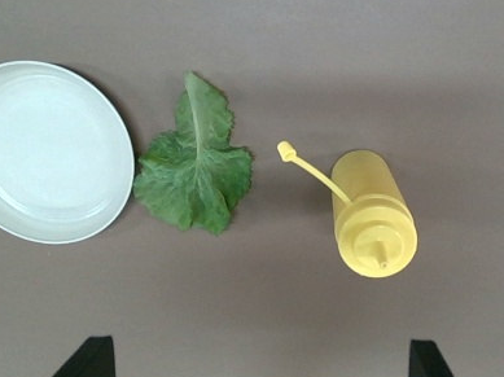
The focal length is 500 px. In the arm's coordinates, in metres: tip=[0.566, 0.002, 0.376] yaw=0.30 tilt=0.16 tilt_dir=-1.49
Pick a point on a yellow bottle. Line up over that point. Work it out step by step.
Yellow bottle: at (376, 233)
Where the gripper would land: (298, 130)
Error right in the image ≈ 0.063 m
Error up in the image ≈ -0.045 m
Image right, in the arm's axes = (cos(yaw), sin(yaw)) = (cos(0.30), sin(0.30)) = (0.955, 0.296)
Image up, in the arm's axes = (-sin(yaw), cos(yaw)) = (-0.296, 0.955)
Move = error right × image right + error up × image up = 0.063 × (0.955, 0.296) + (-0.045) × (-0.296, 0.955) = (0.073, -0.024) m
New position = tip + move = (0.566, 0.002) + (0.073, -0.024) = (0.639, -0.022) m
Length of the move = √(0.073² + (-0.024)²) = 0.077 m
Lined up before the move (within 0.02 m)? 0.077 ≥ 0.02, so no
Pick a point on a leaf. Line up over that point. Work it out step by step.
Leaf: at (191, 182)
Where the gripper would land: (298, 130)
Error right in the image ≈ -0.112 m
Error up in the image ≈ -0.050 m
Image right, in the arm's axes = (cos(yaw), sin(yaw)) = (cos(0.30), sin(0.30)) = (0.955, 0.296)
Image up, in the arm's axes = (-sin(yaw), cos(yaw)) = (-0.296, 0.955)
Move = error right × image right + error up × image up = -0.112 × (0.955, 0.296) + (-0.050) × (-0.296, 0.955) = (-0.092, -0.081) m
New position = tip + move = (0.566, 0.002) + (-0.092, -0.081) = (0.474, -0.079) m
Length of the move = √((-0.092)² + (-0.081)²) = 0.123 m
Lined up before the move (within 0.02 m)? 0.123 ≥ 0.02, so no
